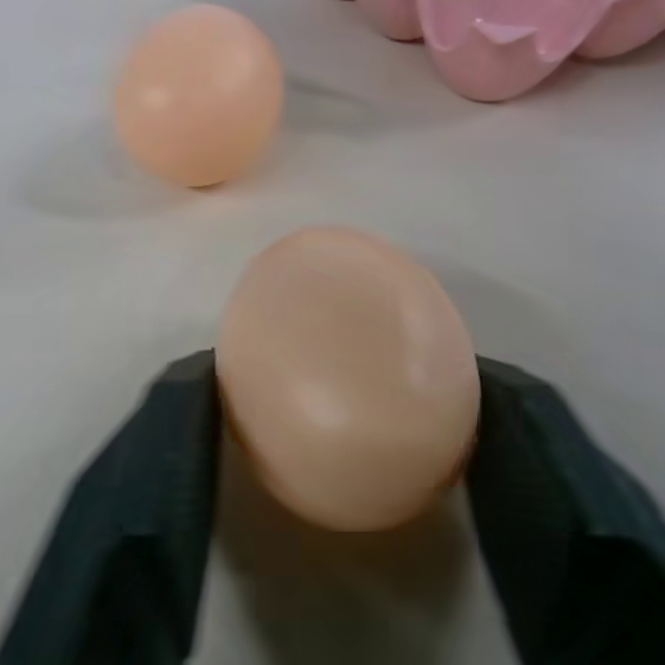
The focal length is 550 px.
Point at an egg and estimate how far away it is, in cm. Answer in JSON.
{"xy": [347, 374], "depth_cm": 7.8}
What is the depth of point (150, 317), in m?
0.118
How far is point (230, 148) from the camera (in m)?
0.133
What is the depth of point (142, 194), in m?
0.147
